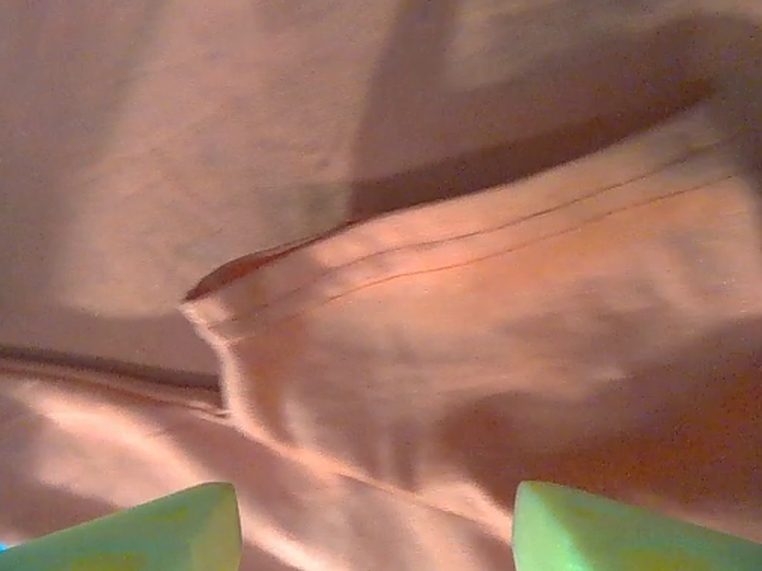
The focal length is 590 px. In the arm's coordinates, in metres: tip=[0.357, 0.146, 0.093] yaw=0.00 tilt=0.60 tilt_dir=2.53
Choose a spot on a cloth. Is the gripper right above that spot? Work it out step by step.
Cloth: at (487, 305)
Where the gripper would land: (518, 385)
Gap right in the image ~ -0.009 m
Gap up in the image ~ 0.022 m
Image right, in the arm's axes = (cos(yaw), sin(yaw)) = (cos(0.00), sin(0.00)) = (1.000, 0.000)
Image up, in the arm's axes = (-sin(yaw), cos(yaw)) = (0.000, 1.000)
Move = gap right * image right + gap up * image up = -0.009 * (1.000, 0.000) + 0.022 * (0.000, 1.000) = (-0.009, 0.022) m
Goal = tip + move = (0.357, 0.146) + (-0.009, 0.022) = (0.348, 0.168) m
Distance to move = sqrt((-0.009)**2 + 0.022**2) = 0.024 m
Lined up (within 0.02 m)? 0.024 >= 0.02, so no
